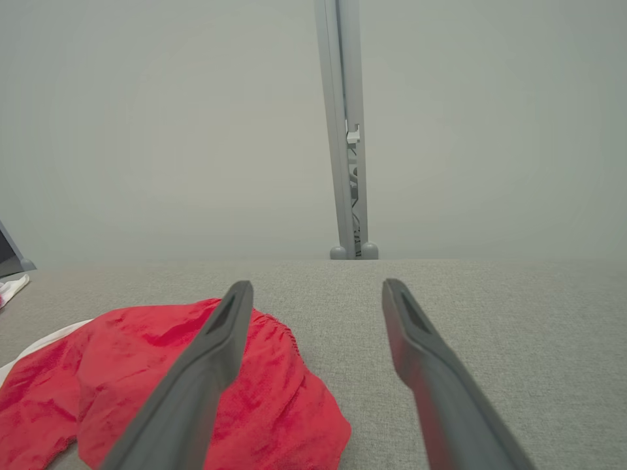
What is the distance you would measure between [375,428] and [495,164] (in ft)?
1.89

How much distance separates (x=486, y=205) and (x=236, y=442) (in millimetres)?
650

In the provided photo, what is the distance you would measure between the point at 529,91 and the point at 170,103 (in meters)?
0.68

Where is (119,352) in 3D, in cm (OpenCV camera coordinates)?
(-15.4, 9.2, 24.5)

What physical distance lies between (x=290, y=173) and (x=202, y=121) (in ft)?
0.69

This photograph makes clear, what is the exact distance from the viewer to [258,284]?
1.347 feet

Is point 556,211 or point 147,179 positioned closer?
point 556,211

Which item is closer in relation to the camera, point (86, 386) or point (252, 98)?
point (86, 386)

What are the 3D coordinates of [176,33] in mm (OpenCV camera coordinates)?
(-258, -380, 627)

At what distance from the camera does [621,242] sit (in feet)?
2.06

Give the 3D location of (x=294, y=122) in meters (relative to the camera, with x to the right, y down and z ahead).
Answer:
(-0.039, -0.224, 0.658)

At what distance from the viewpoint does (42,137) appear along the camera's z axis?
2.496 feet

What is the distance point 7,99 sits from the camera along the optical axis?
732mm

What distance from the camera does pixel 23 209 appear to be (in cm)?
86.0

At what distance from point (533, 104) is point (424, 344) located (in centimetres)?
65.8

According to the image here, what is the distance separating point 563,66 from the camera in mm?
538

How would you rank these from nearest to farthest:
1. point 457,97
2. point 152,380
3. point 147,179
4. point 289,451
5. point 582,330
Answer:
point 289,451 → point 152,380 → point 582,330 → point 457,97 → point 147,179

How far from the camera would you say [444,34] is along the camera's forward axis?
55.8 cm

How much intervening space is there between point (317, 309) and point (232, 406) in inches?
6.69

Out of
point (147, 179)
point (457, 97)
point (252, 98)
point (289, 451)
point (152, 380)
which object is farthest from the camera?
point (147, 179)

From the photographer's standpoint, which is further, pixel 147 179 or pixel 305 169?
pixel 147 179

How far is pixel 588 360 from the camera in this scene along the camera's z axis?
24.9cm

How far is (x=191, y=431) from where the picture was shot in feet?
0.20
